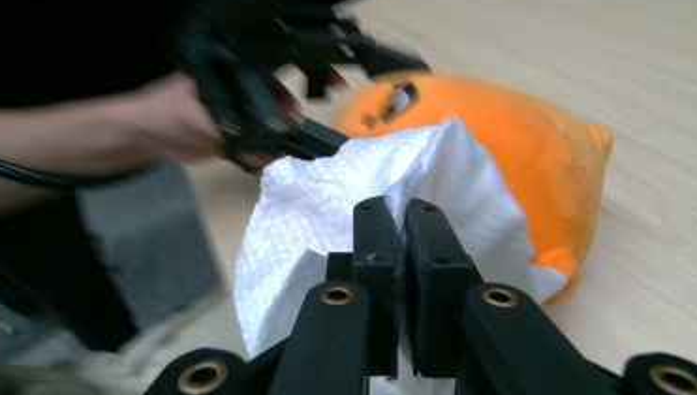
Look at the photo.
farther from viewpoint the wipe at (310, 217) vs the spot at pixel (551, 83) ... the spot at pixel (551, 83)
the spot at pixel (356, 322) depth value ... 6 cm
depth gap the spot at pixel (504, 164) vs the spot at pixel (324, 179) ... 5 cm
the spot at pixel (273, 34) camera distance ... 24 cm
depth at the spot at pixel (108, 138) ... 29 cm
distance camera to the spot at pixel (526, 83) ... 35 cm
